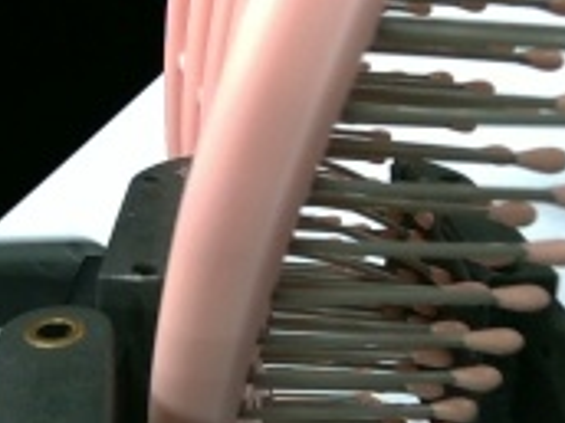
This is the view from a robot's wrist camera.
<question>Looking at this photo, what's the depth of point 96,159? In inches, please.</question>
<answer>Depth: 20.4 in.</answer>
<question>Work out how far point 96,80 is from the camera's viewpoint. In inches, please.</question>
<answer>51.7 in, roughly.</answer>
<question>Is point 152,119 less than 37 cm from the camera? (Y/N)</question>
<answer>N</answer>
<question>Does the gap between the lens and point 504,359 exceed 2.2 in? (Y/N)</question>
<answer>Y</answer>
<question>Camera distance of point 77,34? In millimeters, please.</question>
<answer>About 1255 mm from the camera.</answer>
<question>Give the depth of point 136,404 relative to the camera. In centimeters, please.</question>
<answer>Roughly 7.7 cm.</answer>
